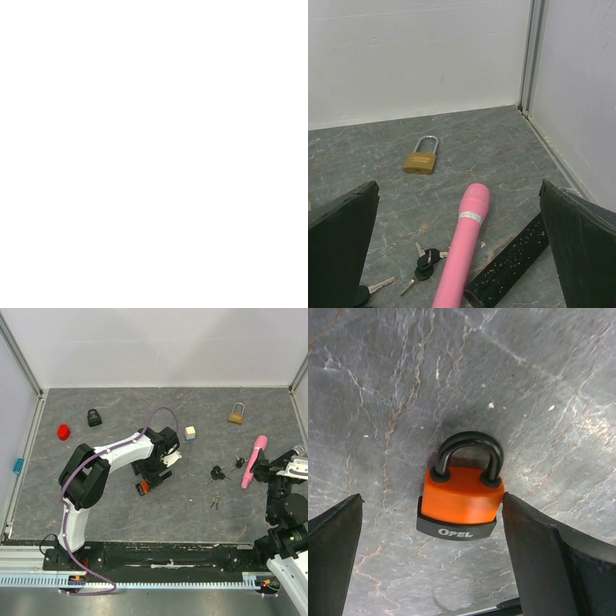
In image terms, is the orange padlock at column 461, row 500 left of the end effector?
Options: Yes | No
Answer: No
